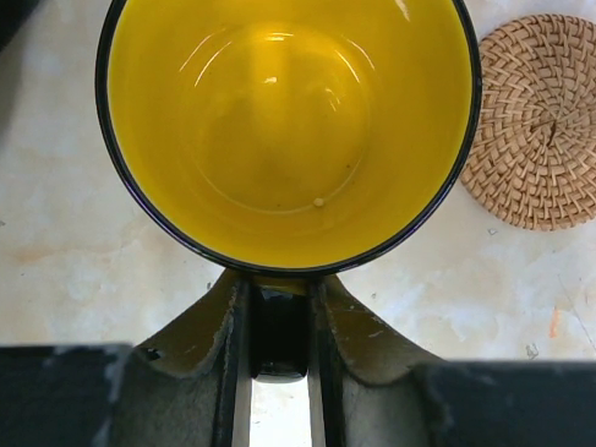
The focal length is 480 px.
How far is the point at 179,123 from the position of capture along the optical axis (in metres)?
0.134

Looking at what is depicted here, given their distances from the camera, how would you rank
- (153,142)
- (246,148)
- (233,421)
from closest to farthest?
(233,421), (153,142), (246,148)

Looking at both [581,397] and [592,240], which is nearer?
[581,397]

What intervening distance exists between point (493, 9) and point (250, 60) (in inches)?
5.50

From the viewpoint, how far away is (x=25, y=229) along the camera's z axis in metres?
0.204

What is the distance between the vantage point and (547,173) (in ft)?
0.736

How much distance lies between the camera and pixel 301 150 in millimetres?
149

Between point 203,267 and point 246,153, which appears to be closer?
point 246,153

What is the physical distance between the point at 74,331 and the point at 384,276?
0.468 ft

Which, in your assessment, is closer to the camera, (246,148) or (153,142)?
(153,142)

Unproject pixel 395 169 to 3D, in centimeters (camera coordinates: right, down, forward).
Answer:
(2.7, -1.5, 13.3)

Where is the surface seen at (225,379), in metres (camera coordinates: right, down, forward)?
(-0.010, 0.021, 0.066)

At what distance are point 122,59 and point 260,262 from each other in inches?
2.21

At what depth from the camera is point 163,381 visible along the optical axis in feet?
0.138

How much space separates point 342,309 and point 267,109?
0.242ft

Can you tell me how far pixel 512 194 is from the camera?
0.733 ft

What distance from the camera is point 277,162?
0.148m

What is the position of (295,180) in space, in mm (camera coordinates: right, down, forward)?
(-1, -13, 149)

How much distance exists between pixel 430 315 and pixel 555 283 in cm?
6.3

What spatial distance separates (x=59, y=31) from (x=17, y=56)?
0.021 metres

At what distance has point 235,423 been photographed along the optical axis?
7.2cm

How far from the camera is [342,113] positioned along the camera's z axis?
147mm

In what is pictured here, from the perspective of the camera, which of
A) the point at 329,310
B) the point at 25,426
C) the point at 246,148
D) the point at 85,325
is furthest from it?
the point at 85,325
